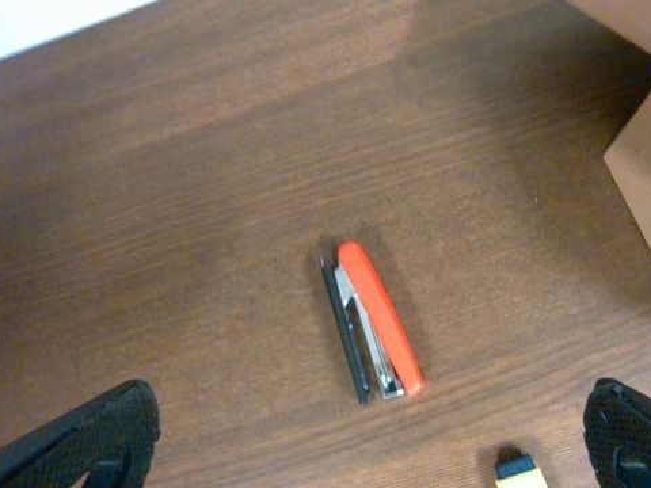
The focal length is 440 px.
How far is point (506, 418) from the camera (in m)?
0.27
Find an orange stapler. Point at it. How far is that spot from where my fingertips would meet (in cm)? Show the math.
Where the fingertips would meet: pixel (370, 401), depth ≈ 9.5 cm
Orange stapler: pixel (354, 286), depth ≈ 28.0 cm
Forward = object depth − fingertip depth = 28.0 − 9.5 = 18.5 cm
Right of the fingertips ≈ -1.2 cm
Down from the fingertips ≈ -0.8 cm
Distance = √(forward² + right² + down²) = √(18.5² + (-1.2)² + (-0.8)²) = 18.6 cm
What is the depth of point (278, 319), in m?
0.31
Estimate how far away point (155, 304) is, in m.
0.33
